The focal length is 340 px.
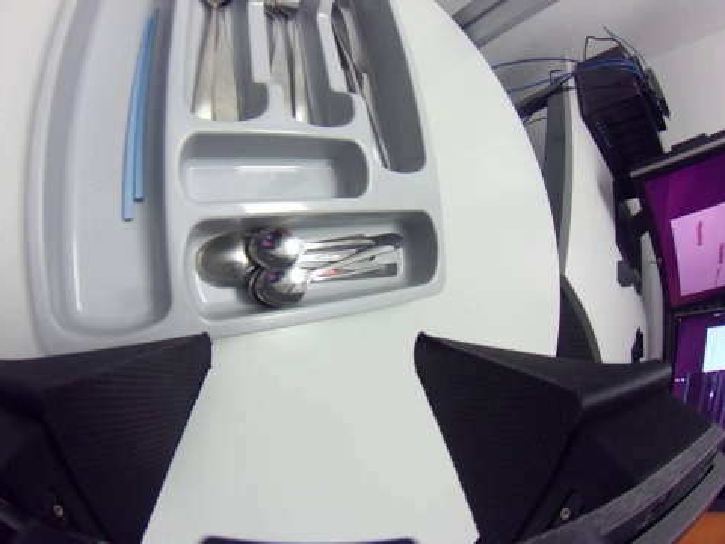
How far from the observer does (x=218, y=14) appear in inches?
8.31

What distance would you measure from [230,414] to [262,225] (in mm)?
129

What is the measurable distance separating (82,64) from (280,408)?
0.297m

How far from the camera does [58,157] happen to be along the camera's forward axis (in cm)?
13.7

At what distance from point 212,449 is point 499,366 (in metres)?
0.204

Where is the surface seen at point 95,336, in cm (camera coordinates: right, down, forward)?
(-14.1, 3.7, 14.2)

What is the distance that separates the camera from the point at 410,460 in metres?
0.286

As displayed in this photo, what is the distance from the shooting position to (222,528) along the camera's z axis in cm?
18.8

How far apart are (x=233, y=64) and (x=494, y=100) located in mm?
370

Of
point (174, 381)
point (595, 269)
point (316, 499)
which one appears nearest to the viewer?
point (174, 381)

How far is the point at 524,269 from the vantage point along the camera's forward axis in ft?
1.352

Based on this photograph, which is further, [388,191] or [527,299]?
[527,299]

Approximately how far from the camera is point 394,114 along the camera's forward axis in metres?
0.281

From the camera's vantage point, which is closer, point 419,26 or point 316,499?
point 316,499

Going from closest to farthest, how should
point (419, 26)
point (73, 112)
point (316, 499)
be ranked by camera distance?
1. point (73, 112)
2. point (316, 499)
3. point (419, 26)

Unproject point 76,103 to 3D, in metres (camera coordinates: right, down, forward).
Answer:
(-0.193, -0.116, 0.153)

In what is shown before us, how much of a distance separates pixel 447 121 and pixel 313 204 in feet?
0.773

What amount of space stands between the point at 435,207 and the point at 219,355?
196 millimetres

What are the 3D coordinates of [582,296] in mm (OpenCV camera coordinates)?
(406, 50, 538)

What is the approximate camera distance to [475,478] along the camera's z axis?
0.253 ft

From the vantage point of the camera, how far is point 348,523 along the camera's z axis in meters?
0.245

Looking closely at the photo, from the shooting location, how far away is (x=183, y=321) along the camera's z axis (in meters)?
0.167

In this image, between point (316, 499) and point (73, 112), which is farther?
point (316, 499)
